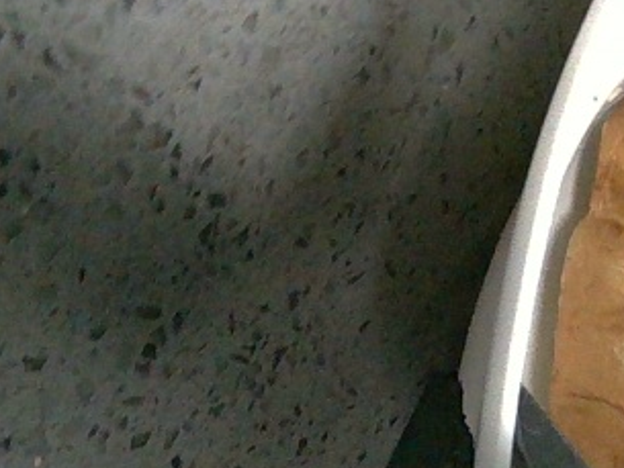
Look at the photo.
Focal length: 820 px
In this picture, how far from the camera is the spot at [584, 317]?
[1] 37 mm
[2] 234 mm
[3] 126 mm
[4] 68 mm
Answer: 3
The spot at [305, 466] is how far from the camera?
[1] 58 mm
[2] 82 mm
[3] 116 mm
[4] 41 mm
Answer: 3
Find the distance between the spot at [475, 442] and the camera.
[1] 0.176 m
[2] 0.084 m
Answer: 2
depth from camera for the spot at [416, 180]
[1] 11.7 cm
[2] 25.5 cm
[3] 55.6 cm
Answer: 1
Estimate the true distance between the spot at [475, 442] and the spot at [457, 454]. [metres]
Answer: 0.004 m.
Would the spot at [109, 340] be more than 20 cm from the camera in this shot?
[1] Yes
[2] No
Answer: 2
